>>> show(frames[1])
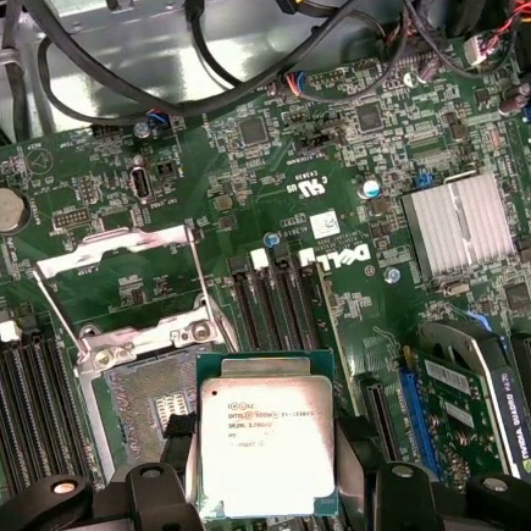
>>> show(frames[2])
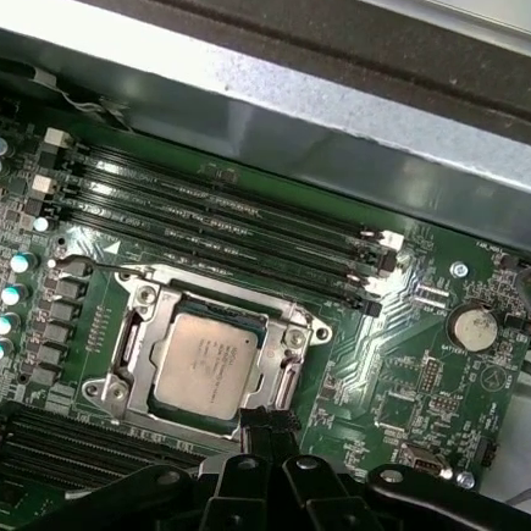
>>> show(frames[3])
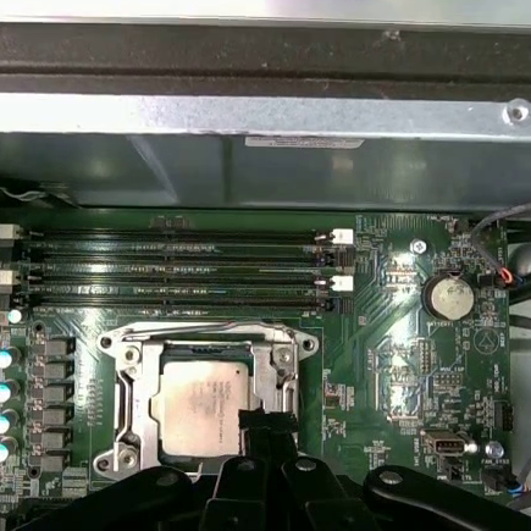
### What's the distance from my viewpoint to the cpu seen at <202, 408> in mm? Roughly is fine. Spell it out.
two hundred eighteen millimetres

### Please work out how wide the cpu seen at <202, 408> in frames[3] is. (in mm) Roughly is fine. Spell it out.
forty-one millimetres

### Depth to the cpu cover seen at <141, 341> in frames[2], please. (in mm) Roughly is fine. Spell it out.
two hundred sixteen millimetres

